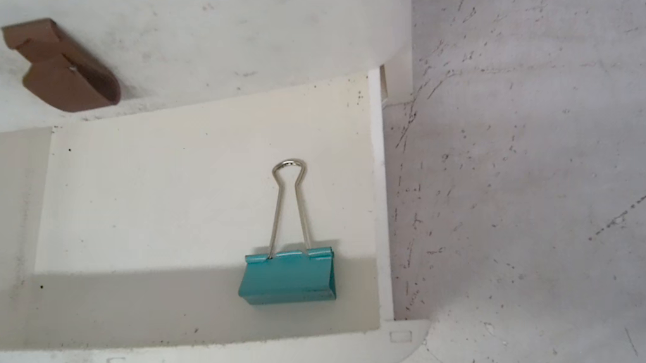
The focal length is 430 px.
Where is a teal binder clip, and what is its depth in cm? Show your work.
Location: (286, 277)
Endpoints: (279, 163), (287, 302)
Size in the image = √((287 - 279)² + (302 - 163)²) = 139 px
Actual size ≈ 8.3 cm
Depth = focal length × actual size / size in the image = 430 × 8.3 / 139 = 25.7 cm
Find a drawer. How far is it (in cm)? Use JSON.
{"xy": [88, 229], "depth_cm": 28.2}
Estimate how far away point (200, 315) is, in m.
0.257
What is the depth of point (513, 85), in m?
0.263
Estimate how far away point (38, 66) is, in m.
0.159
